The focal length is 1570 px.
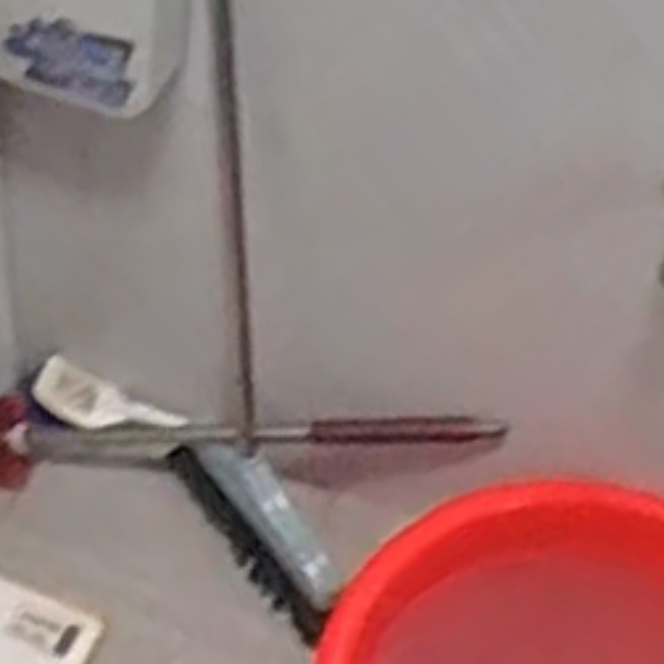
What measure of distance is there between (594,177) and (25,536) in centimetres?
62.6

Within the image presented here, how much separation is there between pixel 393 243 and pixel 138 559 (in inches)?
15.94

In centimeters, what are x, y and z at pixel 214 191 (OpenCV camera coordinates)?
(-9.7, -11.6, 129.3)

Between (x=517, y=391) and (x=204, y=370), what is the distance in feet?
0.93

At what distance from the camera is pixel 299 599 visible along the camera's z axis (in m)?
1.46

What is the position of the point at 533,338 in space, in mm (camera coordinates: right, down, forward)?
(169, 5, 1350)

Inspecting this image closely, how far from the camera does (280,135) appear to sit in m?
1.26

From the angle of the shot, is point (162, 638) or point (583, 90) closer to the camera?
point (583, 90)

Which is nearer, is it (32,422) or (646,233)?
(646,233)

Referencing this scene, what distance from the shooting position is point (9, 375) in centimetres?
152.9

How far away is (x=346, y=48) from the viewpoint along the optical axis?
3.957 feet

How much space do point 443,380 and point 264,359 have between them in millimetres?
158

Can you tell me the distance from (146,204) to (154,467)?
295 mm

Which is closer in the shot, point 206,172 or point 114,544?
point 206,172

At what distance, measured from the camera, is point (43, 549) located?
148.4 cm

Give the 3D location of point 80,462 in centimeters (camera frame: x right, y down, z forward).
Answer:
(-23.7, 12.3, 148.1)

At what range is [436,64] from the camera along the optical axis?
1.23 m

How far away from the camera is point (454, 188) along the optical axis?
4.245 feet

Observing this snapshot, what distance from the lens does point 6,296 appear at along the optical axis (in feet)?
4.82

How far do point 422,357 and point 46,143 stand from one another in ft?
1.22

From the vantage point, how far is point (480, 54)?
48.27 inches
